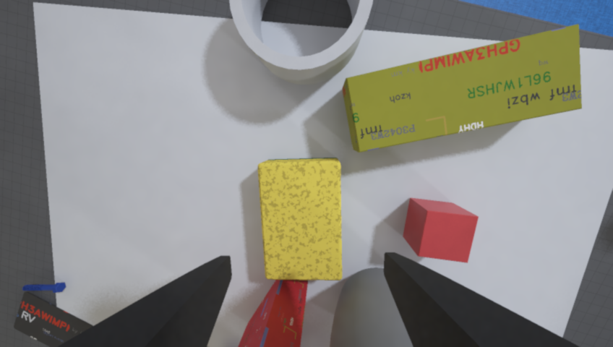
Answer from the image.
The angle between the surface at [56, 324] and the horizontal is 0°.
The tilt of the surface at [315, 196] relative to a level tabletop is 0°.
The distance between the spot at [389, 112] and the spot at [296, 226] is 112 mm.
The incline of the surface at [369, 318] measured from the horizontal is 86°.
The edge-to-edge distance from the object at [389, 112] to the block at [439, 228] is 52 mm.
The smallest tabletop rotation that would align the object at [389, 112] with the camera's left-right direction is 12°.
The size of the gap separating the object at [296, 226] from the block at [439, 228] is 57 mm.
